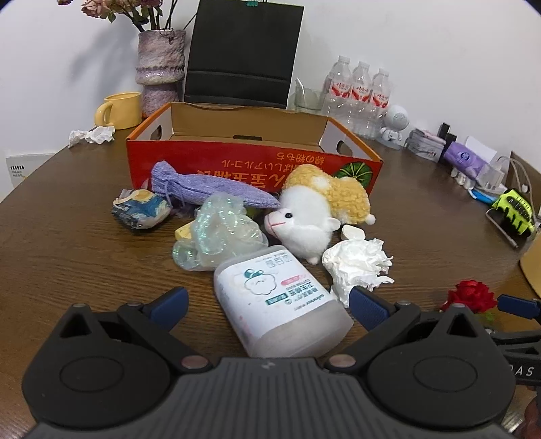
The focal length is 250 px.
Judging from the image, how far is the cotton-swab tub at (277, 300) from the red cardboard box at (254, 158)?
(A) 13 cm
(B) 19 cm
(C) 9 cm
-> B
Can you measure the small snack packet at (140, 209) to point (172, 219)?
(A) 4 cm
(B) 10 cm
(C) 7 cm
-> A
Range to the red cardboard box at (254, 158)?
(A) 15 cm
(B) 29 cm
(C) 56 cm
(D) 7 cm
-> B
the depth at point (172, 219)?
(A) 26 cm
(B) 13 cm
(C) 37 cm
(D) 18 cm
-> A
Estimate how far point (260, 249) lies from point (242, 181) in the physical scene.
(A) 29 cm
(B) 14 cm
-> B
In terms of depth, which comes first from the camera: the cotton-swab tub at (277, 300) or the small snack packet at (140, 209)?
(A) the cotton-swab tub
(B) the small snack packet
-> A
